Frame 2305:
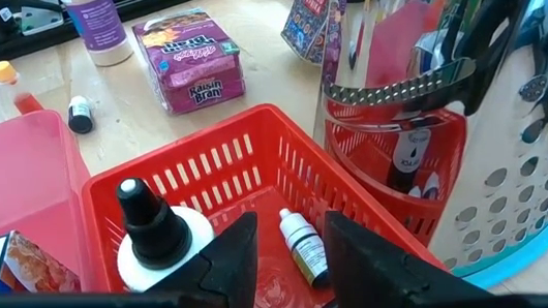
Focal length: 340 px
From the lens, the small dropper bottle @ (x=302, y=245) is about 17 cm away.
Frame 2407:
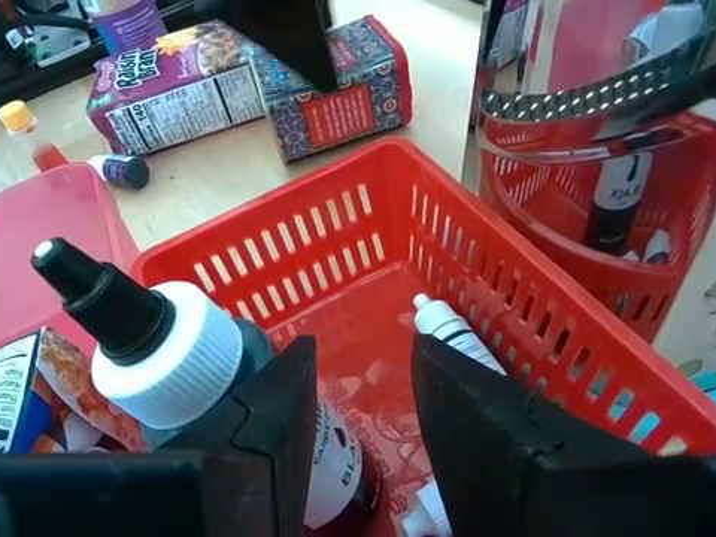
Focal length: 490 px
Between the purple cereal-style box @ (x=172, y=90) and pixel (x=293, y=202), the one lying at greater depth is the purple cereal-style box @ (x=172, y=90).
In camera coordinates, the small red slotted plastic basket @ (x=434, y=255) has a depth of 18 cm.
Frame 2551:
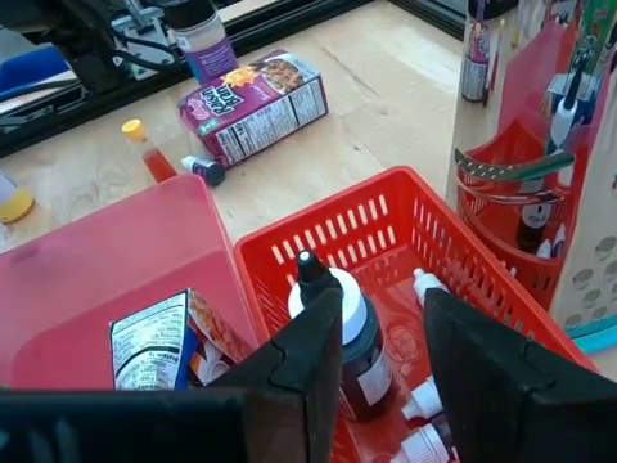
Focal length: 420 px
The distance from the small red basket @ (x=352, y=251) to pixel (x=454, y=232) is 8 cm.
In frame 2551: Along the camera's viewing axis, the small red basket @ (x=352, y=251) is 27 cm out.
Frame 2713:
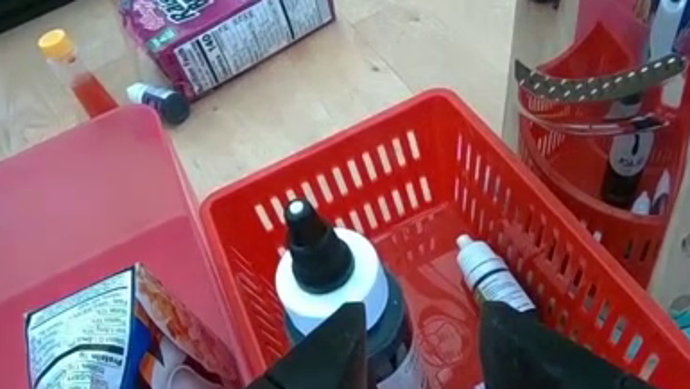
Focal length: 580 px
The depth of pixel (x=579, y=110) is 16 cm.
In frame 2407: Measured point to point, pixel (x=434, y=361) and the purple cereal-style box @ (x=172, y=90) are 26 cm apart.
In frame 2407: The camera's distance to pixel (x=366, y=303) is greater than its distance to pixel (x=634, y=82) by 10 cm.
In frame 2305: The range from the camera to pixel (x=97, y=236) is 14 cm.
